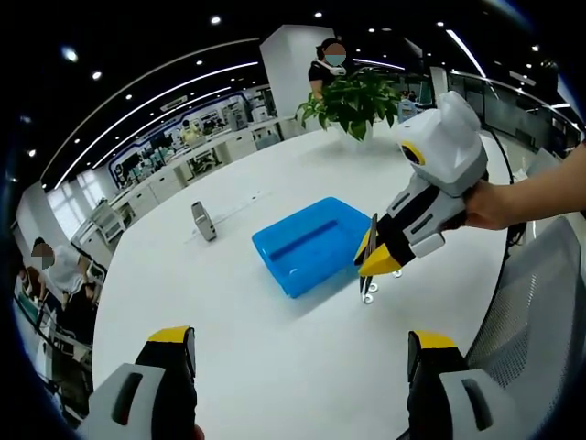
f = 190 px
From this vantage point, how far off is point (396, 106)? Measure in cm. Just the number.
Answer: 51.6
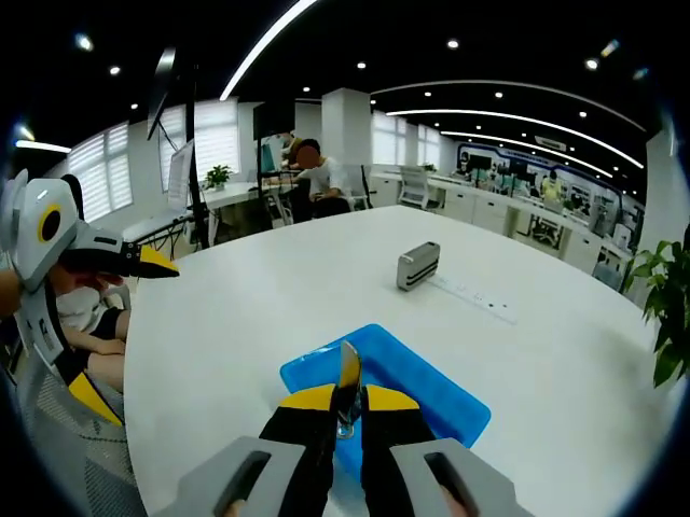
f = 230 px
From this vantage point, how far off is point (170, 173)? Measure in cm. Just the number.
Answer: 64.5
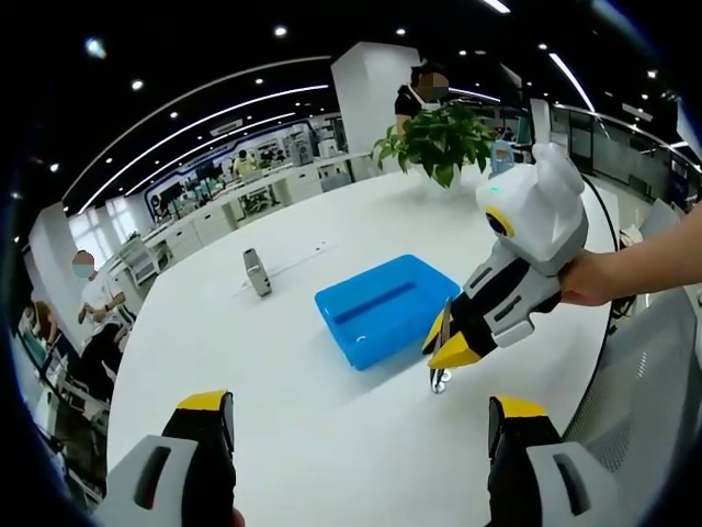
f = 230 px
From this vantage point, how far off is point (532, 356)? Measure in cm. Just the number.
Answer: 22.3
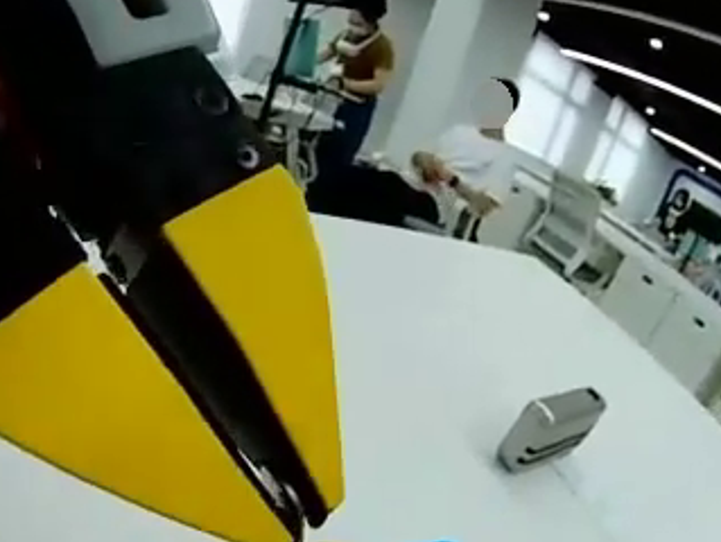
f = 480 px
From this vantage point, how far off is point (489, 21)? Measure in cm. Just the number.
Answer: 324.6
